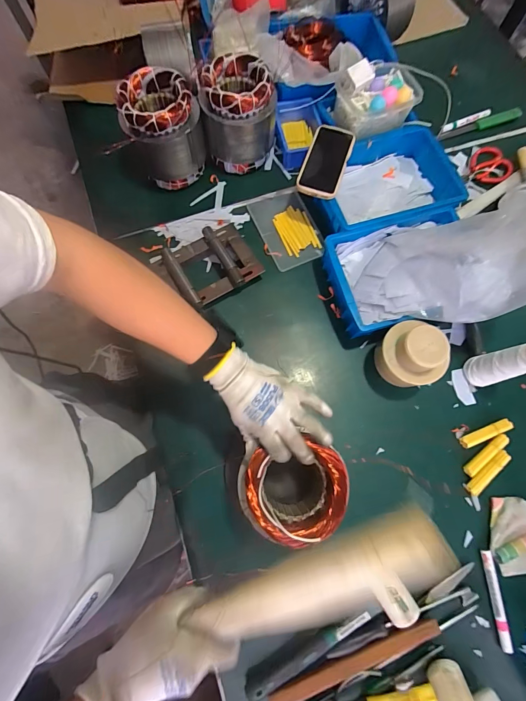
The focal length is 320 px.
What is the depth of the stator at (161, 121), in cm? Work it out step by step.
Edge pixels: (136, 69), (194, 183)
True span across the line of sight ≈ 26.1 cm
Span in pixels = √((194 - 136)² + (183 - 69)²) = 128 px
Depth = focal length · true span / span in pixels = 320 · 26.1 / 128 = 65.2 cm
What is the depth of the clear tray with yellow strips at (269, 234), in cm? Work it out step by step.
Edge pixels: (271, 193), (303, 264)
True span across the line of sight ≈ 17.1 cm
Span in pixels = √((303 - 271)² + (264 - 193)²) = 78 px
Depth = focal length · true span / span in pixels = 320 · 17.1 / 78 = 70.2 cm
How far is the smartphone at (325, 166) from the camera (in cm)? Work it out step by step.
Edge pixels: (338, 127), (312, 197)
True span across the line of sight ≈ 14.9 cm
Span in pixels = √((338 - 312)² + (197 - 127)²) = 75 px
Depth = focal length · true span / span in pixels = 320 · 14.9 / 75 = 63.6 cm
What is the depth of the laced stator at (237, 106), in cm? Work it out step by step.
Edge pixels: (230, 53), (252, 171)
True span across the line of sight ≈ 25.2 cm
Span in pixels = √((252 - 230)² + (171 - 53)²) = 120 px
Depth = focal length · true span / span in pixels = 320 · 25.2 / 120 = 67.2 cm
